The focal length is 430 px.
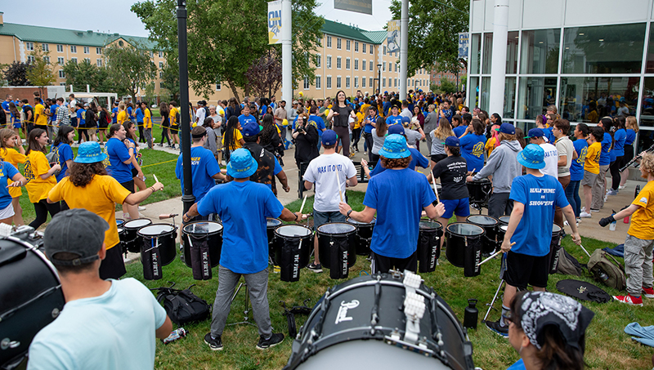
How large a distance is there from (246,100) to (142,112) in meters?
5.41

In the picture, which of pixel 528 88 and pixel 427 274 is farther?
pixel 528 88

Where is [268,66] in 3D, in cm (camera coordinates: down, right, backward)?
(-1004, -495, -3650)

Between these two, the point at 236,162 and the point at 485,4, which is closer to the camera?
the point at 236,162

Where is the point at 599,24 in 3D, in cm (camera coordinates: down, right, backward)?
(-478, 813, -1285)

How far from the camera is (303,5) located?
1403 inches

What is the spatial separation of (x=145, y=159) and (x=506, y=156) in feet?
40.8

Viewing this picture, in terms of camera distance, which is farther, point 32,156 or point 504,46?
point 504,46

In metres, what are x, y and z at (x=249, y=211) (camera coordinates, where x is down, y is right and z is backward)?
(0.26, -0.76, -4.26)

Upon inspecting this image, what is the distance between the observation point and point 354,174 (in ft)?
19.0

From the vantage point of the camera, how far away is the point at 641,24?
1224cm

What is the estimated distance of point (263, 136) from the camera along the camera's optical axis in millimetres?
8297

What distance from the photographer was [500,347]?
15.0 feet

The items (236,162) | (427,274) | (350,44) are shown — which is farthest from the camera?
(350,44)

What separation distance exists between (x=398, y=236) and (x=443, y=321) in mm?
1683

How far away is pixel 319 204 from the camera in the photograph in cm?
579

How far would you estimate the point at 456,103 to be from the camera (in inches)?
955

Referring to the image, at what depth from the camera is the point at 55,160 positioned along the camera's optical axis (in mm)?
7637

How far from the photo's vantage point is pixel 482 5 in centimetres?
1552

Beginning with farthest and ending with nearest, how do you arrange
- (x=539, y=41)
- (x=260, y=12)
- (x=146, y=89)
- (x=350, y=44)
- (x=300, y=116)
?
(x=350, y=44) → (x=146, y=89) → (x=260, y=12) → (x=539, y=41) → (x=300, y=116)

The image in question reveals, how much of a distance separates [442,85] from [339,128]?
5637cm

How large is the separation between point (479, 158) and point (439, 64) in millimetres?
32403

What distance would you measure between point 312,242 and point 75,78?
71078 millimetres
